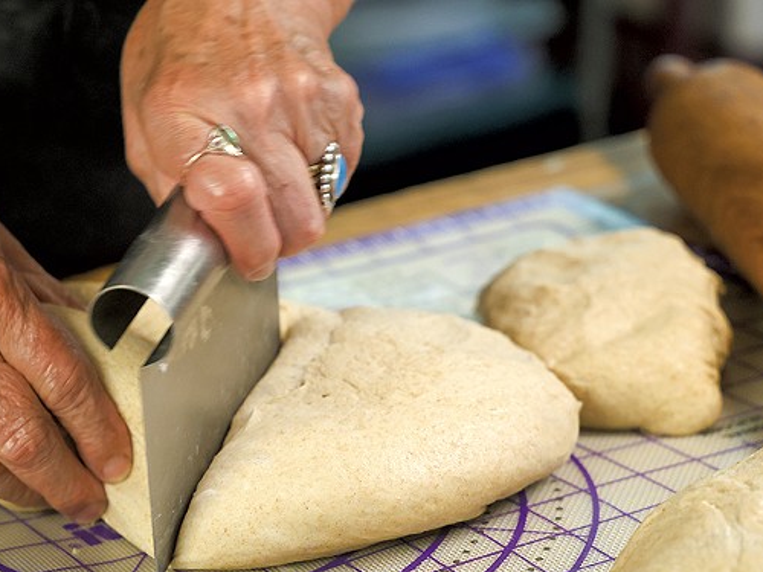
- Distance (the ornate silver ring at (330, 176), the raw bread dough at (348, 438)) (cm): 9
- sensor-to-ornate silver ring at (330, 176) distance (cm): 71
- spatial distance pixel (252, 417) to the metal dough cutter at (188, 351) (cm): 4
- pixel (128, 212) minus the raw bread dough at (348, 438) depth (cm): 21
